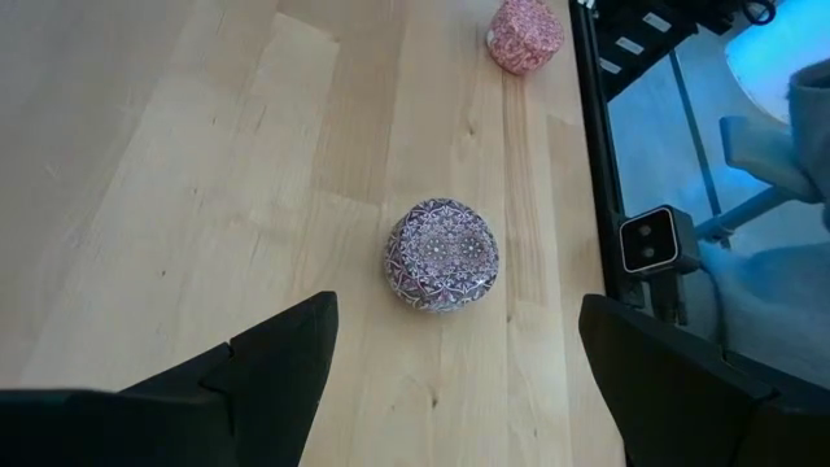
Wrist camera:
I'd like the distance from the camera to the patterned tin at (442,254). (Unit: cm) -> I'd estimate 23 cm.
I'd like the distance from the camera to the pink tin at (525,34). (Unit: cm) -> I'd estimate 35 cm.
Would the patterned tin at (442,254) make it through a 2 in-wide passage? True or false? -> false
